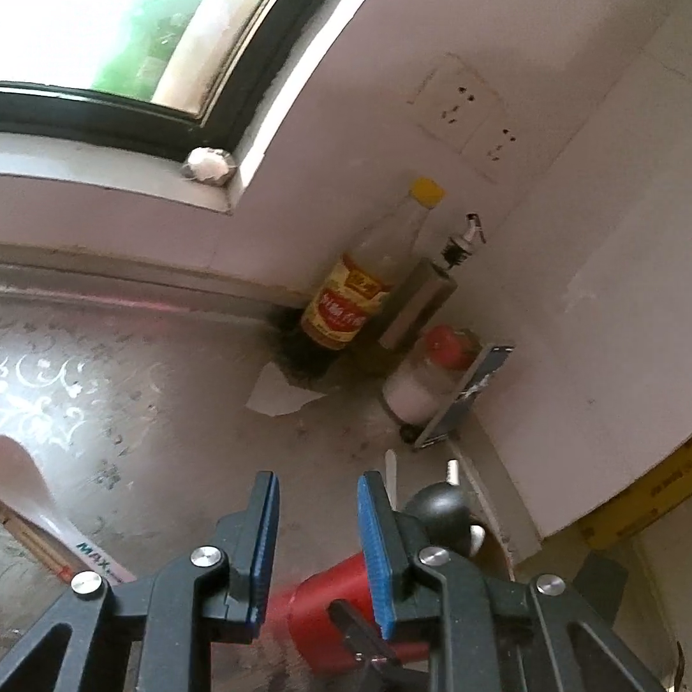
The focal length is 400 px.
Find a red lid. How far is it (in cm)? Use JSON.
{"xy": [452, 349], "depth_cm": 42.6}
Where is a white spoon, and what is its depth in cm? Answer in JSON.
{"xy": [13, 475], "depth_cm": 20.1}
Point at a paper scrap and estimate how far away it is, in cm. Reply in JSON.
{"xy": [272, 397], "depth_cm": 40.6}
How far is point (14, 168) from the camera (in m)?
0.233
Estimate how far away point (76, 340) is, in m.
0.317
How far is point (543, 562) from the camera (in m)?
0.454
